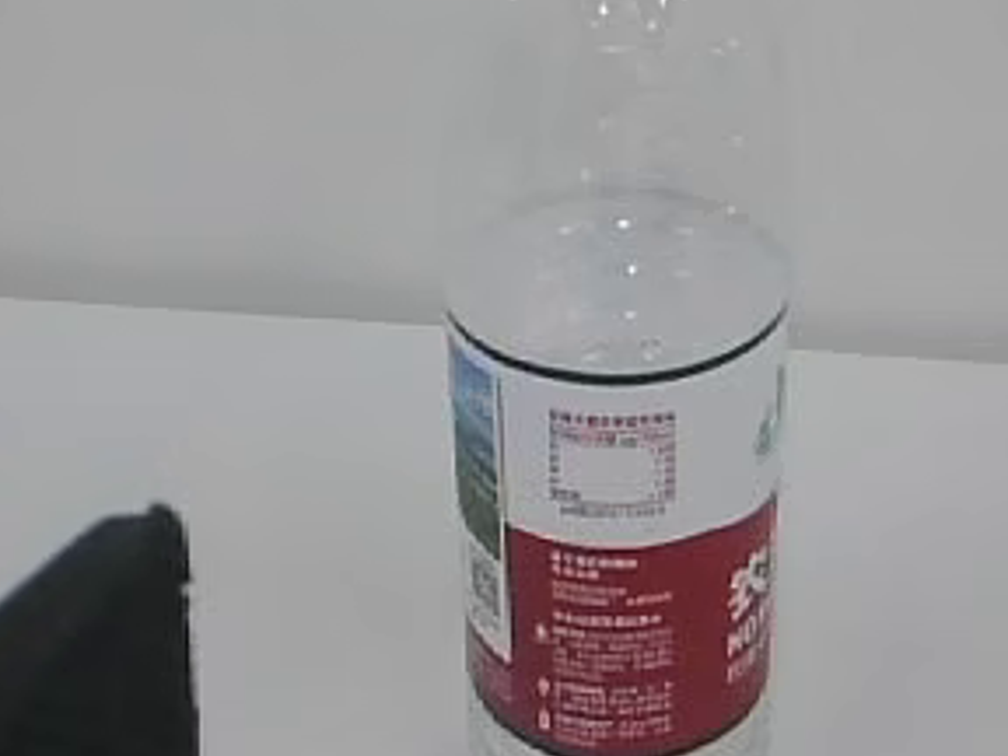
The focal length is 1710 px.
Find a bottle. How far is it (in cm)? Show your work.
Pixel: (617, 288)
Edges: (449, 295), (789, 295)
Size in the image = 789 - 449 = 340 px
Real size ≈ 5.8 cm
Distance = focal length * real size / size in the image = 1710 * 5.8 / 340 = 29.2 cm
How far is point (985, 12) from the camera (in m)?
0.46
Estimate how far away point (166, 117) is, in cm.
51.4
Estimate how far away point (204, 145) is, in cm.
51.8
